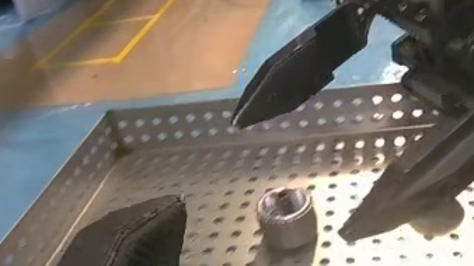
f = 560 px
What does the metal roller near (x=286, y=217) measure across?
3.2cm
